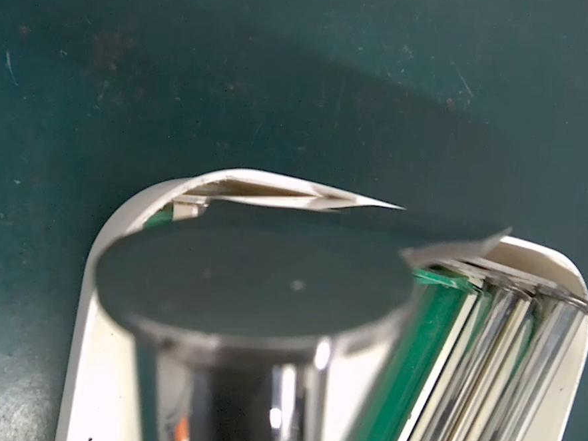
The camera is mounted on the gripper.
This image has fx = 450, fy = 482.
distance from camera to the spot at pixel <184, 42>? Report lengths in mm. No need to be exact. Number only.
=> 204
Give me the depth of the spot at pixel <521, 156>. Report lengths in mm. No need to be exact. Number only.
=> 319
For my depth test, please say which of the spot at pixel <52, 238> and the spot at pixel <559, 423> is the farther object.
=> spot at pixel <559, 423>
Out of the spot at pixel <93, 120> and the spot at pixel <270, 56>, which is closer in?
=> spot at pixel <93, 120>
From this vantage point, how far off is the spot at pixel <278, 68>? Report lengths in mm. No need to be exact. Number only.
=> 228
Between the spot at pixel <278, 68> and the spot at pixel <93, 120>, how far is it? Report lengths in mm. No need to be exact. Number only.
=> 93
